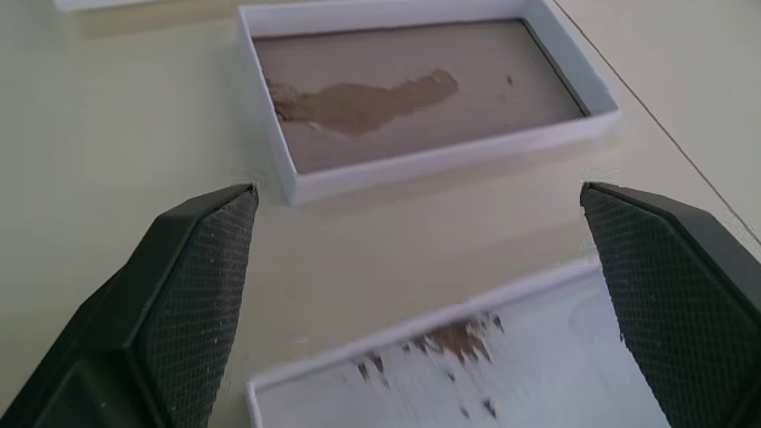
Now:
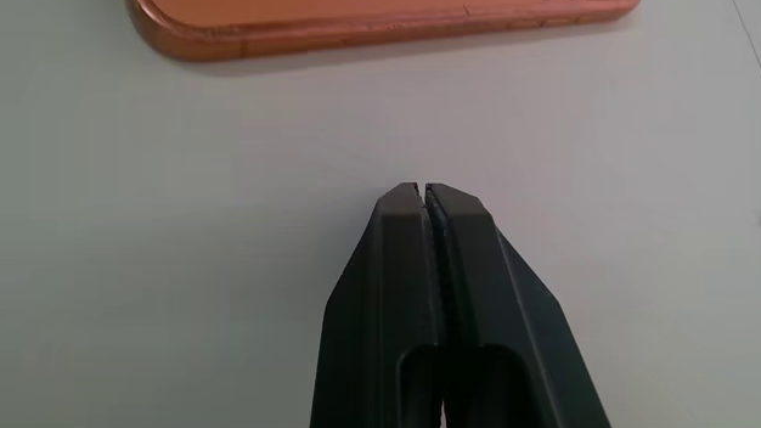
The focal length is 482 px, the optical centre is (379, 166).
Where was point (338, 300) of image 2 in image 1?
on the gripper
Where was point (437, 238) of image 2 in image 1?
on the gripper
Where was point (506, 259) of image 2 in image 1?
on the gripper
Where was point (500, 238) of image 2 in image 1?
on the gripper
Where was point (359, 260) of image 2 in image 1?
on the gripper
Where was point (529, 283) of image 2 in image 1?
on the gripper
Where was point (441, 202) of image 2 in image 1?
on the gripper
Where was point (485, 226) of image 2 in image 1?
on the gripper
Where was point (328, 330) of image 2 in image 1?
on the gripper
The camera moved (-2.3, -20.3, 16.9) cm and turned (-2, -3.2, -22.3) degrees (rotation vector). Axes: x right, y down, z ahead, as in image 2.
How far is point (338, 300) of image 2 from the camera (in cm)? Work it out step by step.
In image 1: it moves with the camera, so can't triangulate
Depth by eye ≈ 6.7 cm
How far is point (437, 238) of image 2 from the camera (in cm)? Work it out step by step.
In image 1: it moves with the camera, so can't triangulate
Depth by eye ≈ 7.4 cm
